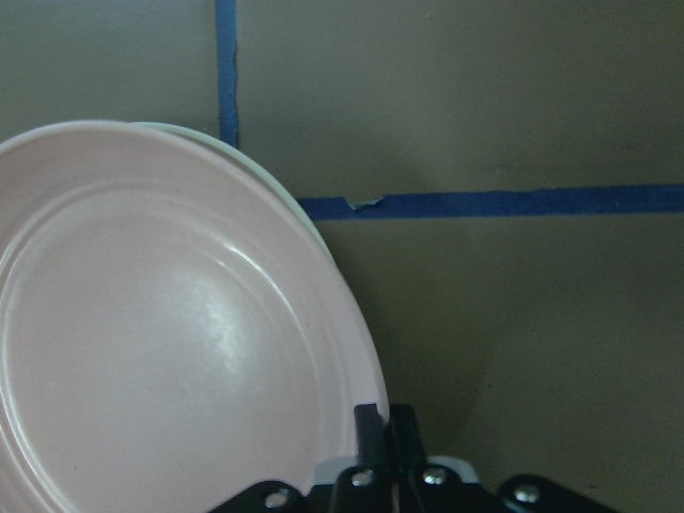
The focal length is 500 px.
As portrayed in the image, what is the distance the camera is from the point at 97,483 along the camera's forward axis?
8.36 inches

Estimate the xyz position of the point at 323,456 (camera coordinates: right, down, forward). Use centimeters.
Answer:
(-0.8, 7.2, 18.0)

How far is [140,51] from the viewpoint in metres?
0.24

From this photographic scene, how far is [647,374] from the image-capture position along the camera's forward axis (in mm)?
181

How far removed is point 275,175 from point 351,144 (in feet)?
0.12

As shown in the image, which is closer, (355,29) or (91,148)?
(91,148)

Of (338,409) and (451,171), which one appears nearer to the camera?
(338,409)

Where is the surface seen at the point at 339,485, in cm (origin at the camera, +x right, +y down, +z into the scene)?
(-0.1, 5.1, 11.1)

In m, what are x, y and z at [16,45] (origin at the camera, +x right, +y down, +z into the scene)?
(-0.173, -0.112, 0.259)

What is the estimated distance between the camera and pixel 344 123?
0.21 meters

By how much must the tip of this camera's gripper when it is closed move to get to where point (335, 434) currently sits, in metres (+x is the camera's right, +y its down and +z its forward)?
(-0.016, 0.005, 0.016)

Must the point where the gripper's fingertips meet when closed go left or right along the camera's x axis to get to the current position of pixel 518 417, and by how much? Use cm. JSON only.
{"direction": "right", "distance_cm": 5.6}

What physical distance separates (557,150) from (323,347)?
4.43 inches

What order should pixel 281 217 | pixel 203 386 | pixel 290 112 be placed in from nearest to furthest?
pixel 281 217
pixel 203 386
pixel 290 112

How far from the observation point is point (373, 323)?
0.693 ft

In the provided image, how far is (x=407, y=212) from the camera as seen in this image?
20.3 cm

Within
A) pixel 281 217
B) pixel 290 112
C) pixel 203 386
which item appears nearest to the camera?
pixel 281 217

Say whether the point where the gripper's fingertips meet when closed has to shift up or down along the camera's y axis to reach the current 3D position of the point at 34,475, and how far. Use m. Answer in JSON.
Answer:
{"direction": "down", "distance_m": 0.039}

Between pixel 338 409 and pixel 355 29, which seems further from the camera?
pixel 355 29

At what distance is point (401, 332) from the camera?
0.21 metres

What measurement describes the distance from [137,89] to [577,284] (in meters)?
0.21

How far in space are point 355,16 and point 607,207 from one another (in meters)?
0.12

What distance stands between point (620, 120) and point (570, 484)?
139 millimetres

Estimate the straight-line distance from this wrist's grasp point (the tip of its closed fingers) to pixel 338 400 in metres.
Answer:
0.02

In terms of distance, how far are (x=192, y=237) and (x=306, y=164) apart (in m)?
0.06

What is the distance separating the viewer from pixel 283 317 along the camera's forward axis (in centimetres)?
17.7

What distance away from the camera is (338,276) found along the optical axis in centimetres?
16.1
